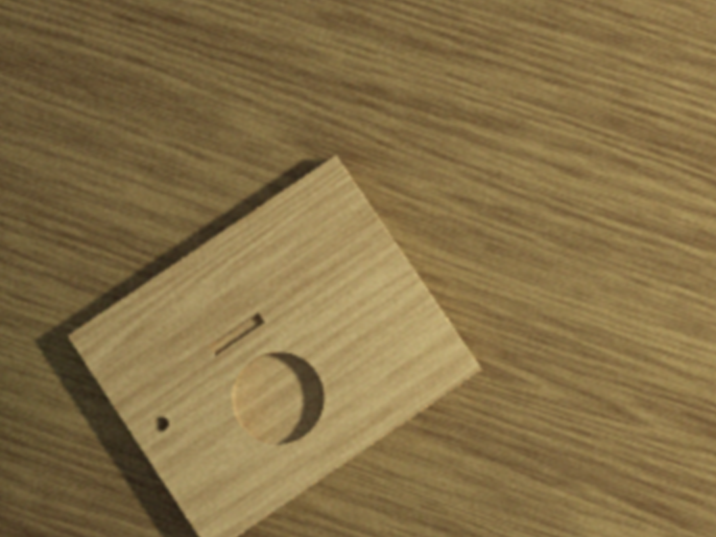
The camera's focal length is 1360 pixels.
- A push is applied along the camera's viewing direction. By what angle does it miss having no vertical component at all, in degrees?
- 82°.
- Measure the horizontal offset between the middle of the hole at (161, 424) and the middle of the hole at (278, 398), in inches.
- 2.1 inches.
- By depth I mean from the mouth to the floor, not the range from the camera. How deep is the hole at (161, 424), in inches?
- 0.3 inches.
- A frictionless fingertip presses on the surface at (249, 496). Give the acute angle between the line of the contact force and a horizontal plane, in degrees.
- 90°.
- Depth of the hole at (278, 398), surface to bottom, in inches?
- 0.3 inches.
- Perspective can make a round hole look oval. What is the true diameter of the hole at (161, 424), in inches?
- 0.3 inches.
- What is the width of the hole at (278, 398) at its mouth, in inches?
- 1.7 inches.
